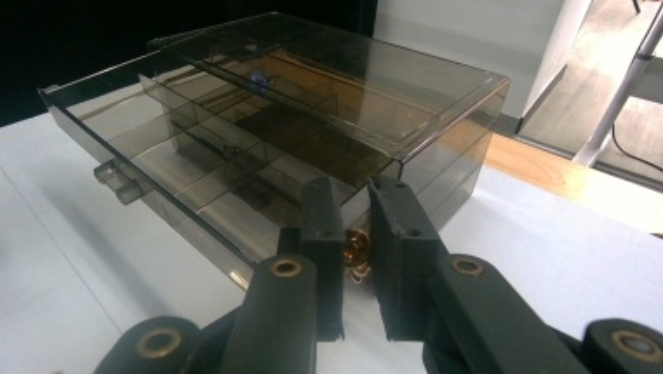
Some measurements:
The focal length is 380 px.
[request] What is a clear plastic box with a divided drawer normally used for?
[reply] Sorting and storing small items
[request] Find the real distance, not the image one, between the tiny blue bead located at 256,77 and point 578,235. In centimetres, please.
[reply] Roughly 26.1 centimetres.
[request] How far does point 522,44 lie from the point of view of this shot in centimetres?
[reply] I'd say 142.0 centimetres.
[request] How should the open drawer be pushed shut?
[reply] Push gently and evenly on its front so that the thin plastic doesn't crack or jam.
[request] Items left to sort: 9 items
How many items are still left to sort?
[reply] There are 9 items left to sort.
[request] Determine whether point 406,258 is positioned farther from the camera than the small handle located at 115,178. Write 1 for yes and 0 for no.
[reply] 0
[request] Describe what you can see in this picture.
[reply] A smoky, see-through plastic box with a compartmented drawer pulled open sits on a white surface. The dark jaws of a gripper are in front of it, with a small shiny copper-coloured item near their tips. Behind the table there is a pale wall and some floor.
